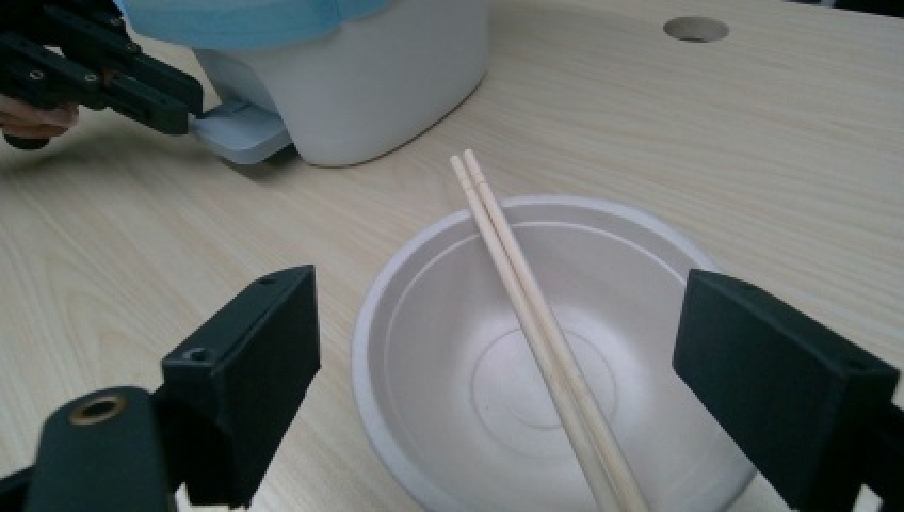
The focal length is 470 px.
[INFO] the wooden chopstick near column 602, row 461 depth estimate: 12.1cm
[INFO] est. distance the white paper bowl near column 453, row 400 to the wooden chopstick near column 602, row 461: 7.4cm
